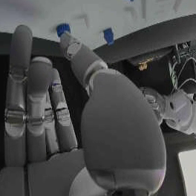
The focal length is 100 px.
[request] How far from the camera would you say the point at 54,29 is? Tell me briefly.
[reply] In camera coordinates, the point at 54,29 has a depth of 5 inches.
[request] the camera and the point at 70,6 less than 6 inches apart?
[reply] yes
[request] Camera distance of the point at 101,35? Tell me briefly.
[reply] The distance from the camera to the point at 101,35 is 8 inches.
